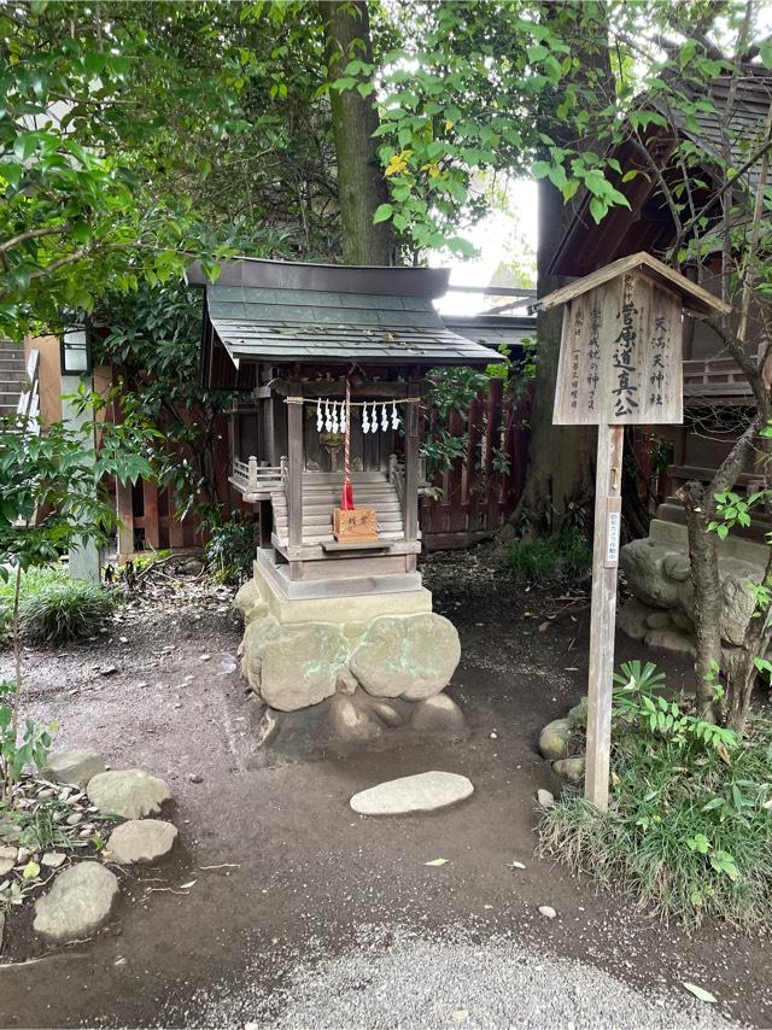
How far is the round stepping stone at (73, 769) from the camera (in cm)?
367.8
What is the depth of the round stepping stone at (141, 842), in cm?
314.6
